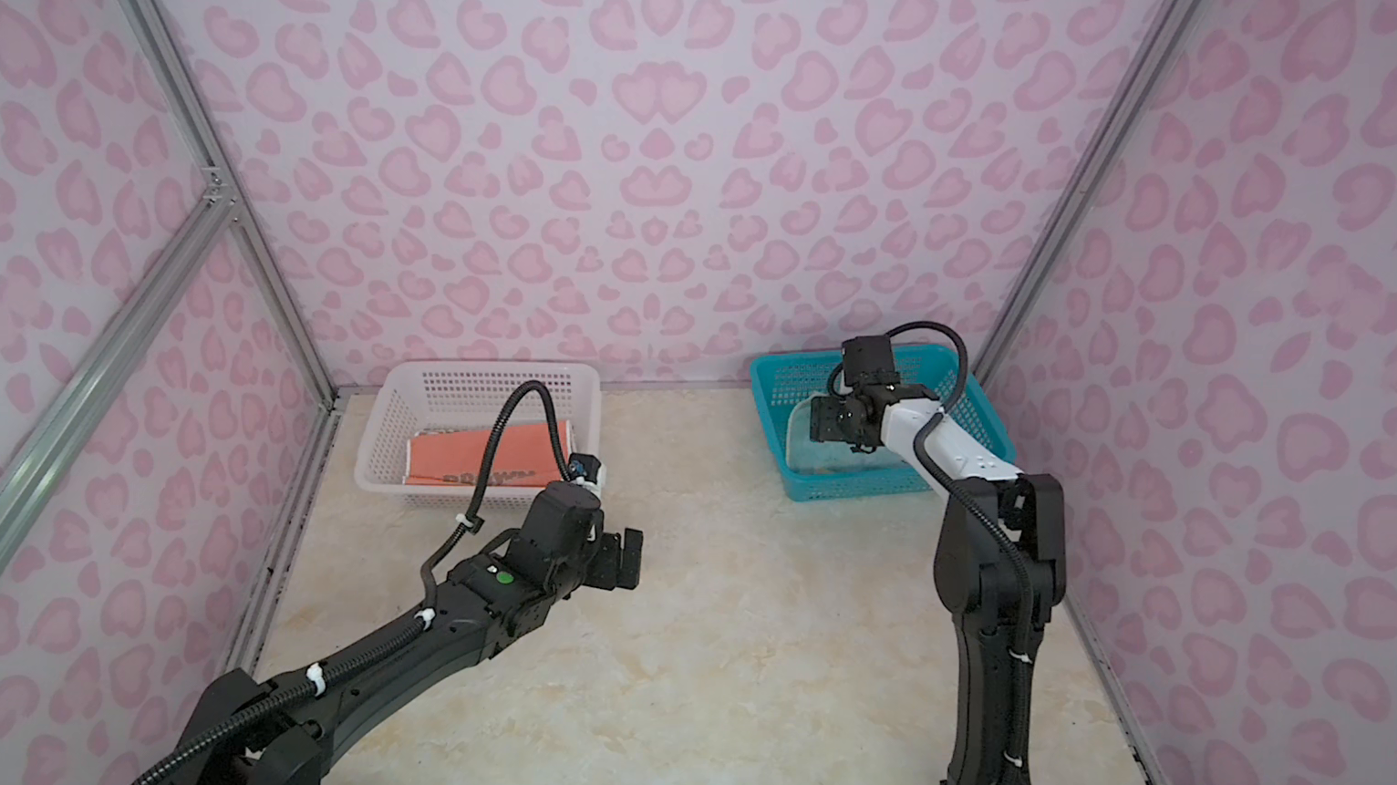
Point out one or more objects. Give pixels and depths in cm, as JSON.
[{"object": "aluminium frame diagonal bar", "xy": [212, 208], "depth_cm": 90.4}]
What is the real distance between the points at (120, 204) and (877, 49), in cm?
92.2
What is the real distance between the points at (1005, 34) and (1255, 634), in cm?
74.8
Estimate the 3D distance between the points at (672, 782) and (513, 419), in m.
0.49
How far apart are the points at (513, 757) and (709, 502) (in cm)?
46.4
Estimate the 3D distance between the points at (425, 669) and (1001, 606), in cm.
49.8
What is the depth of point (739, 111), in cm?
90.7
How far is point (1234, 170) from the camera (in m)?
0.76
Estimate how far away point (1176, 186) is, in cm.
83.0
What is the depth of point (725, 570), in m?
1.00
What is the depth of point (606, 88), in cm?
88.9
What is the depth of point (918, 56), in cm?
85.5
